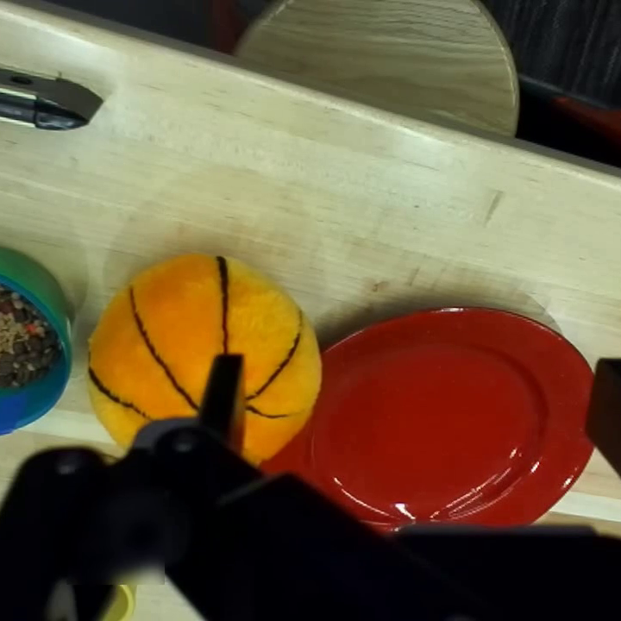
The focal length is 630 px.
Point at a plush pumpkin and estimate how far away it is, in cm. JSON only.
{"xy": [197, 309], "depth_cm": 34.0}
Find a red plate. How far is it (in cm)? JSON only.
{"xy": [442, 438], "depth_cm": 49.9}
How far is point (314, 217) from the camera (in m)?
0.397
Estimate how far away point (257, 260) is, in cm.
41.0
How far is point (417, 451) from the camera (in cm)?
50.3
